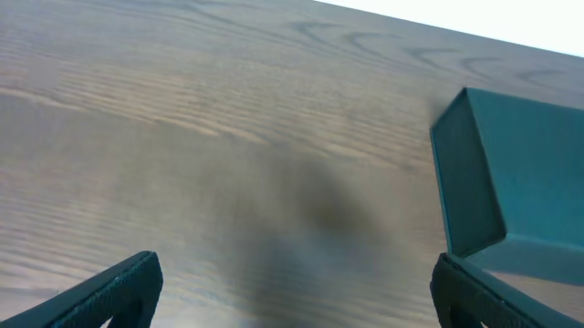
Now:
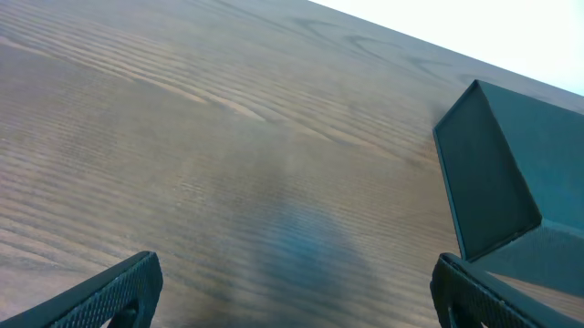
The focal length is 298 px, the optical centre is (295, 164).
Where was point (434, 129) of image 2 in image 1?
[431, 129]
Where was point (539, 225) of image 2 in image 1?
[505, 238]
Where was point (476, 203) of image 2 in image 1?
[461, 209]
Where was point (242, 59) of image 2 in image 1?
[246, 82]
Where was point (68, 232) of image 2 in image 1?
hidden
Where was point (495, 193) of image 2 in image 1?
[475, 203]
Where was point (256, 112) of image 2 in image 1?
[262, 137]
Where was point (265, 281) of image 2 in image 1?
[279, 292]
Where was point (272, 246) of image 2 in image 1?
[283, 262]
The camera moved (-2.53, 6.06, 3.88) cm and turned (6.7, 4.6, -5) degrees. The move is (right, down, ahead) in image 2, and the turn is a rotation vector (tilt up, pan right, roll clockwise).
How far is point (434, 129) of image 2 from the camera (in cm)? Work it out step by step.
In image 1: (431, 129)
Lens distortion: small
Without the rotation = (431, 129) rotated by (-6.7, -4.6, 5) degrees = (403, 175)
Shift in y = 175 − 129 = 46 px
Pixels from centre = 175 − 164 = 11 px
Depth = (focal length × move down − pixels from centre × move ahead) ÷ shift = (298 × 6.06 − 11 × 3.88) ÷ 46 = (1805.88 − 42.68) ÷ 46 = 1763.2 ÷ 46 = 38.3 cm
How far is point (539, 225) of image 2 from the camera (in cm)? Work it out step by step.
In image 1: (505, 238)
Lens distortion: small
Without the rotation = (505, 238) rotated by (-6.7, -4.6, 5) degrees = (470, 288)
Shift in x = 470 − 539 = -69 px
Pixels from centre = 470 − 295 = 175 px
Depth = (focal length × move right − pixels from centre × move ahead) ÷ shift = (298 × (-2.53) − 175 × 3.88) ÷ (-69) = (-753.94 − 679) ÷ (-69) = -1432.94 ÷ (-69) = 20.8 cm
